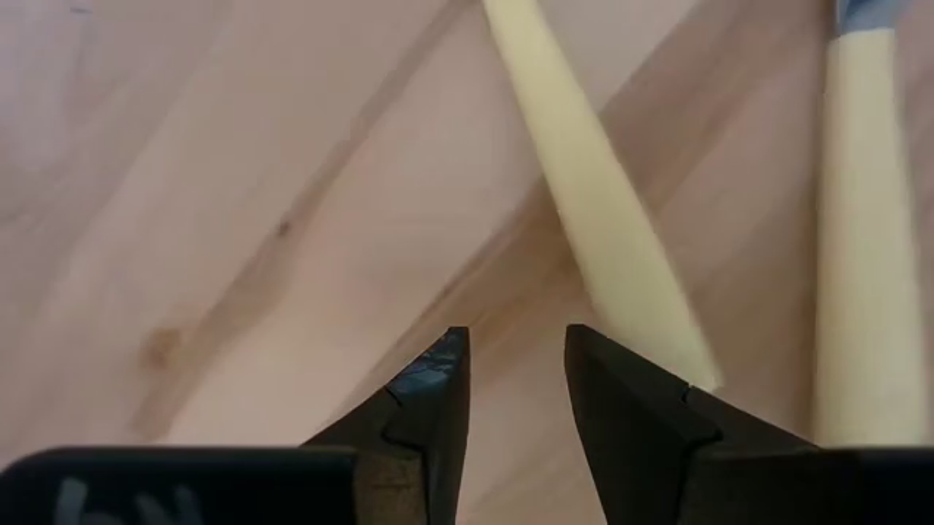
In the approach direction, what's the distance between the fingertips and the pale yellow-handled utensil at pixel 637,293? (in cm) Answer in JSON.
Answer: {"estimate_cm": 0.6}
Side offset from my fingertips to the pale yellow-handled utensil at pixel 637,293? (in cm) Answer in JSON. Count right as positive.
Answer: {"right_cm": 2.9}
